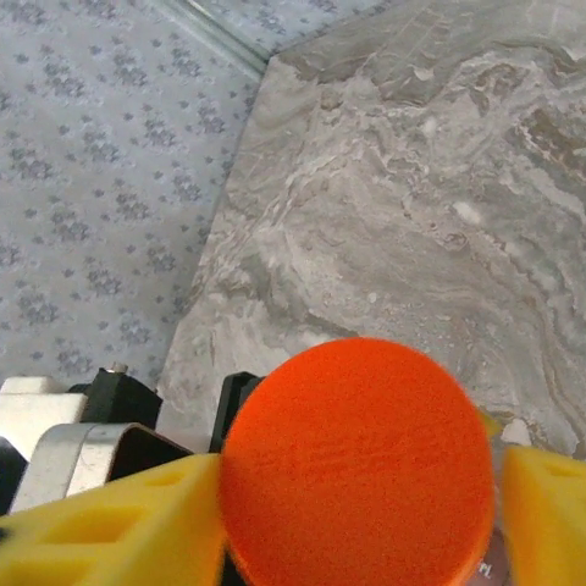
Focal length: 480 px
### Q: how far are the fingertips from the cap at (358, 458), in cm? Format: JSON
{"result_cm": 1.2}

